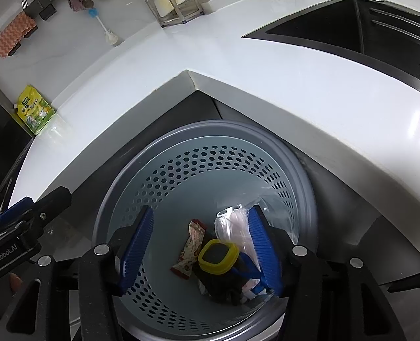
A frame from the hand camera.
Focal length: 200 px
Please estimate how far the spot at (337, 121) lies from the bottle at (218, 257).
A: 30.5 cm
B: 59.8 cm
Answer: A
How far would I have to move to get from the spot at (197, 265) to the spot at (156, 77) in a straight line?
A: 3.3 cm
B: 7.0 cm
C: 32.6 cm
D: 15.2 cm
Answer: C
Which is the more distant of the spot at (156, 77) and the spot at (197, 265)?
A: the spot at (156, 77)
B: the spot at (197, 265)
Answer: B
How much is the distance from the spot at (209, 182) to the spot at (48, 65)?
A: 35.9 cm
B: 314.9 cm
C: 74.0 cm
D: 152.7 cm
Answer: C
